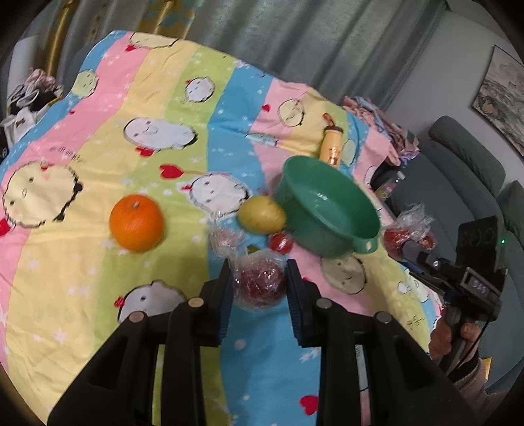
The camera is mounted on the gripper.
Since the pear won't move, the orange seen at [137, 222] must go to the right in the image to meet it.
Given the location of the pear seen at [262, 214], the move that brings the small red fruit seen at [281, 242] there in camera terms is 1.0 inches left, 1.4 inches up and 0.2 inches back.
Pushing the dark red fruit seen at [260, 283] to the small red fruit seen at [281, 242] moves it, in depth from the camera, farther
Pushing the orange seen at [137, 222] to the dark red fruit seen at [260, 283] moves it, in depth from the camera, closer
Carrying the dark red fruit seen at [260, 283] to the orange seen at [137, 222] means a horizontal move to the left in the frame.
